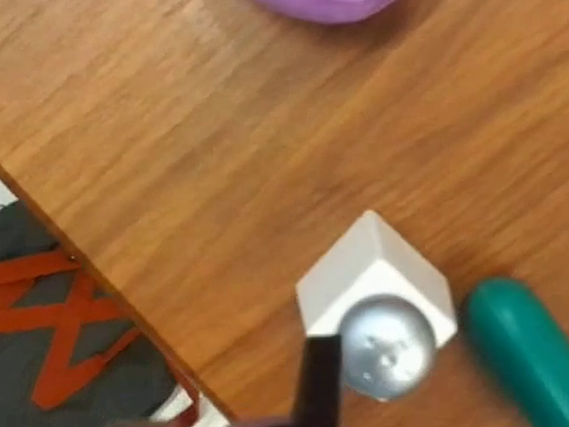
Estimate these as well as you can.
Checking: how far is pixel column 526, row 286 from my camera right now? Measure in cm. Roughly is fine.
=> 27 centimetres
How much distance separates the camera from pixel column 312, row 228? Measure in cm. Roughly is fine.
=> 27 centimetres
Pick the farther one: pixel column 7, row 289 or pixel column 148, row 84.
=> pixel column 7, row 289
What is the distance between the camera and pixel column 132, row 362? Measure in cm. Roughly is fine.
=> 95 centimetres
